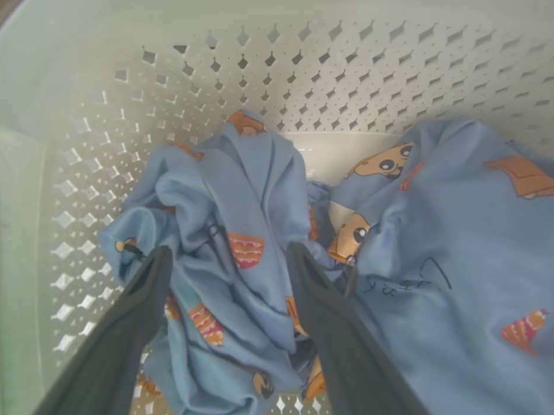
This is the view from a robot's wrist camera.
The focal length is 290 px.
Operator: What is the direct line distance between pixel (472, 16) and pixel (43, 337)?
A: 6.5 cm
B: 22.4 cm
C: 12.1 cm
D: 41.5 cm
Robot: B: 22.4 cm
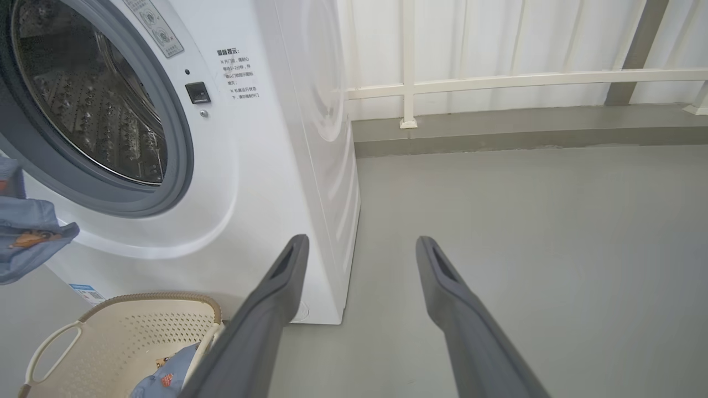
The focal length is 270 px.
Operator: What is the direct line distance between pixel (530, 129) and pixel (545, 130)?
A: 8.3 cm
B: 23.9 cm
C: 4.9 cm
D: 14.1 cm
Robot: C: 4.9 cm
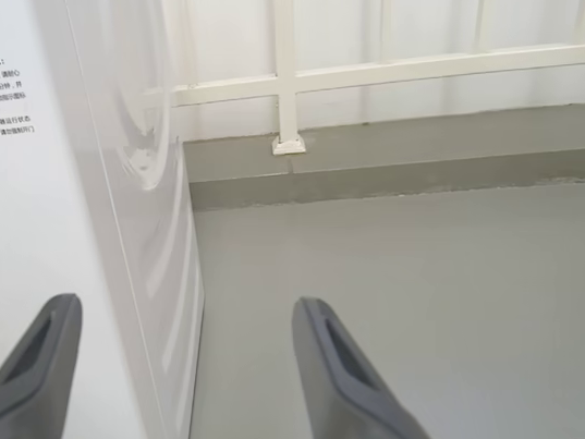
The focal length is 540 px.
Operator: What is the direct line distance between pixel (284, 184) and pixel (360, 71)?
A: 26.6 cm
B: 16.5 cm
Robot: A: 26.6 cm
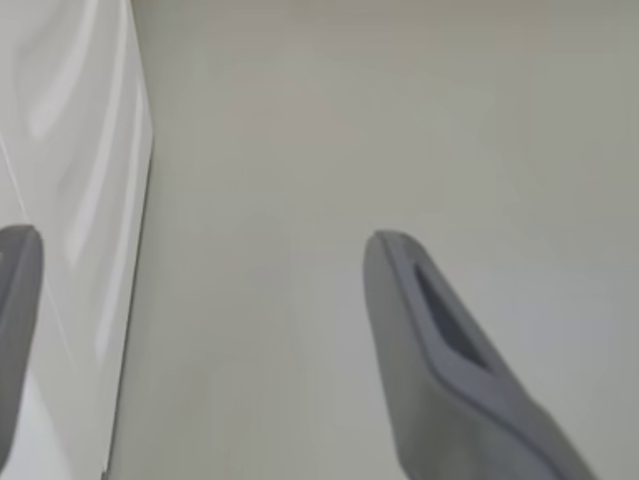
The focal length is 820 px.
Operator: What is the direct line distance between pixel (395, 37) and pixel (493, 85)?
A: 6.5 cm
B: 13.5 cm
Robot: B: 13.5 cm
